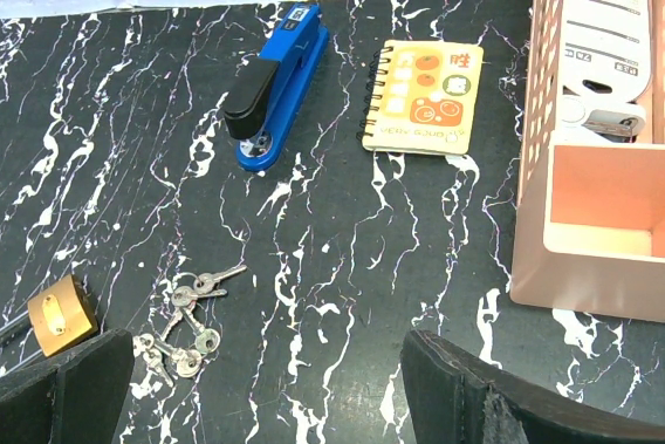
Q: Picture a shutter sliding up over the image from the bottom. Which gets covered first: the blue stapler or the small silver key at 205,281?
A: The small silver key.
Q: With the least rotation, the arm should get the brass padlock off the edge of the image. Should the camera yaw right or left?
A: Right.
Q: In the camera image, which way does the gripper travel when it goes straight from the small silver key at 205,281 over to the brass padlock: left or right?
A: Left.
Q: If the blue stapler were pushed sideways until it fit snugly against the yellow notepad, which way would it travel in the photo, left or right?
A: Right.
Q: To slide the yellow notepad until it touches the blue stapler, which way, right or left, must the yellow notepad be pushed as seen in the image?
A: Left.
